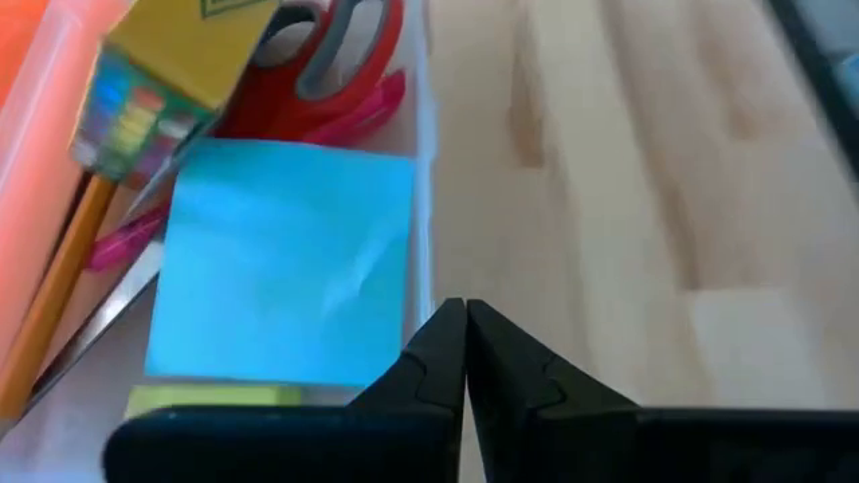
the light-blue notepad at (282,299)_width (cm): 7.4
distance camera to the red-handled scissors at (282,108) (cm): 16.2
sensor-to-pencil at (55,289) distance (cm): 13.3
